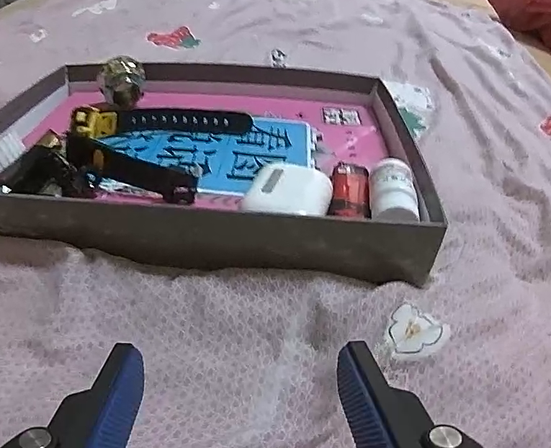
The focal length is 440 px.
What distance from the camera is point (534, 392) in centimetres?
16.4

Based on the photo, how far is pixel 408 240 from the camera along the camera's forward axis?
20.3 centimetres

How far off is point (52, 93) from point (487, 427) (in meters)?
0.417

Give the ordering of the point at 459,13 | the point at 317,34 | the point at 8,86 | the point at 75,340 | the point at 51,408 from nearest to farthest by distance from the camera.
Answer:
the point at 51,408 → the point at 75,340 → the point at 8,86 → the point at 317,34 → the point at 459,13

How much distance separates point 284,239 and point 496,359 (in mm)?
115

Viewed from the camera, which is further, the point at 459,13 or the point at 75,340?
the point at 459,13

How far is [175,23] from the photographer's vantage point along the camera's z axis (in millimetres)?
584

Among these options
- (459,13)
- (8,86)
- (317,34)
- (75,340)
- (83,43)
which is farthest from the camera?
(459,13)

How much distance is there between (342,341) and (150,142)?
0.205 metres

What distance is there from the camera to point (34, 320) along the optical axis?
0.185 m

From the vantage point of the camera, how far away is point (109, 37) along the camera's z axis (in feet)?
1.743

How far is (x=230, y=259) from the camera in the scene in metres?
0.214

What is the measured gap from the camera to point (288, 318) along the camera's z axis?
200 millimetres

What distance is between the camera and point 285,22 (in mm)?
606

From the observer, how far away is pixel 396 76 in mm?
496

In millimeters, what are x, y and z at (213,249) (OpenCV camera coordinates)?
(-30, 12, 211)

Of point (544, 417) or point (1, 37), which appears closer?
point (544, 417)

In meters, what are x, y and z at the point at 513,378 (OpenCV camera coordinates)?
(0.108, 0.068, 0.170)

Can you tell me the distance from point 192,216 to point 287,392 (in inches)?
3.48

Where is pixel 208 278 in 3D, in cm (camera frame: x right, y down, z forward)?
(-3.2, 2.6, 21.1)

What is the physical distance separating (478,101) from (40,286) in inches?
17.60

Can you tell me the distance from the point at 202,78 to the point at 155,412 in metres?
0.308

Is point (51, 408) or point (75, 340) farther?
point (75, 340)
